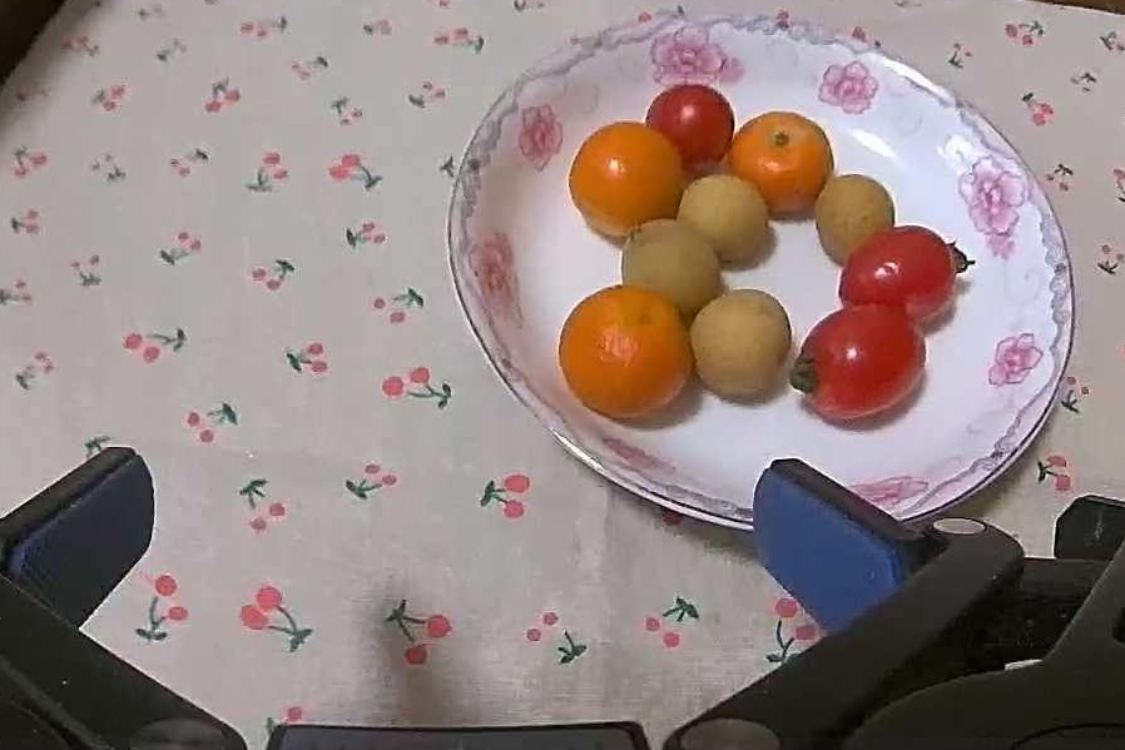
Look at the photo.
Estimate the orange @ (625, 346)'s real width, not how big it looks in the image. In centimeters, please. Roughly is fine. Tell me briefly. 3 cm, roughly.
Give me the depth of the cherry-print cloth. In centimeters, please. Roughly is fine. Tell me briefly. Its depth is about 30 cm.
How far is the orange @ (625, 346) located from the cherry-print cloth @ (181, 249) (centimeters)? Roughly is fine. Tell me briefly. Approximately 15 cm.
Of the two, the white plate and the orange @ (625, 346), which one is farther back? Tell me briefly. The white plate is farther.
